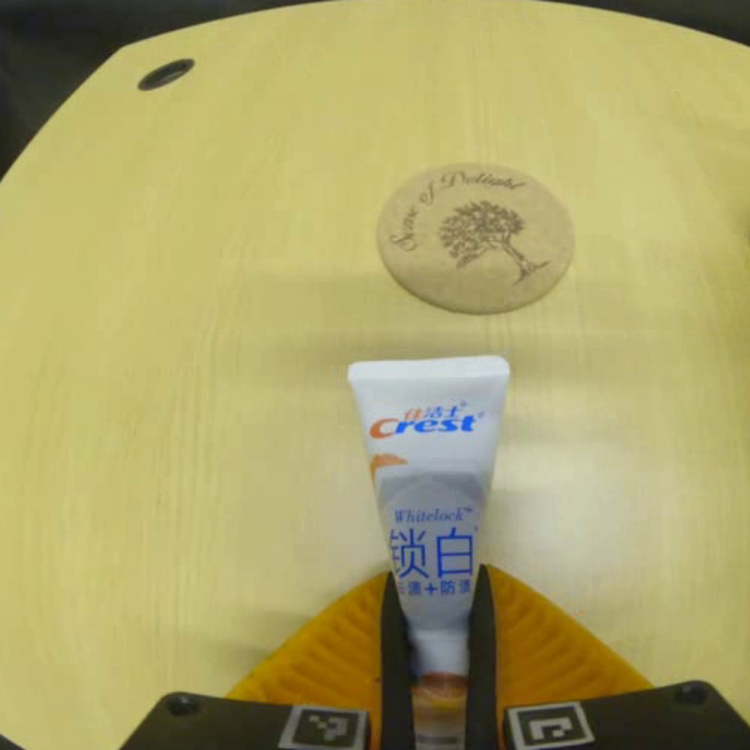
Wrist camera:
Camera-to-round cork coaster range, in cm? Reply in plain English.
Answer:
That's 22.4 centimeters.
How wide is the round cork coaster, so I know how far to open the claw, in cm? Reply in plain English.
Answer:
9.8 centimeters, roughly.
